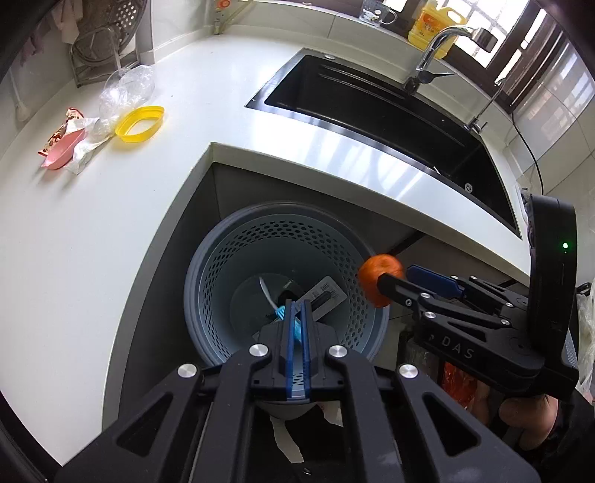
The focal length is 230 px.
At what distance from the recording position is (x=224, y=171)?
33.1cm

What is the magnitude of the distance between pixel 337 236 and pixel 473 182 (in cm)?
60.9

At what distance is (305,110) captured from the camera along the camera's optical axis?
624 mm

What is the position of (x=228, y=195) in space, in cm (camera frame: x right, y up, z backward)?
(-12.1, 9.4, -38.1)

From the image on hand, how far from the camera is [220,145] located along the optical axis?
25.6cm

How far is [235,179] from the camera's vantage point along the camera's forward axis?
0.341m

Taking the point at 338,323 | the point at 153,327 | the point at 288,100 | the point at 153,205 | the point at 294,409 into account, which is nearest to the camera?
the point at 153,205

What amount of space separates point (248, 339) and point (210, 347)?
8.86 inches

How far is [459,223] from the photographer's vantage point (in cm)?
29.5

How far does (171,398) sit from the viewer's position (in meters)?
0.054

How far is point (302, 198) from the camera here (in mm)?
333

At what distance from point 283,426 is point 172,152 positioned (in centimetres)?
99.3

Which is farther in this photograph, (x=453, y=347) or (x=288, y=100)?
(x=288, y=100)

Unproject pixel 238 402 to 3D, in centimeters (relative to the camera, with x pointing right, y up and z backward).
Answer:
(-1.7, -4.4, -5.3)

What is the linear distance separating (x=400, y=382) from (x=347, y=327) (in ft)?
1.026

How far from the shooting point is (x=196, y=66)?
340mm

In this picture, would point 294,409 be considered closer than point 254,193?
No

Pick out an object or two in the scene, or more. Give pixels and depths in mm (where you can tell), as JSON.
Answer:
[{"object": "faucet", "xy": [427, 57]}, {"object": "pink-red wrapper", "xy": [63, 145]}, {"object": "black sink", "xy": [391, 123], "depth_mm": 595}, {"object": "yellow lid", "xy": [140, 125], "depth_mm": 244}, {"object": "card-like package", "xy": [327, 294], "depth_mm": 379}, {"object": "white counter", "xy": [74, 223]}]
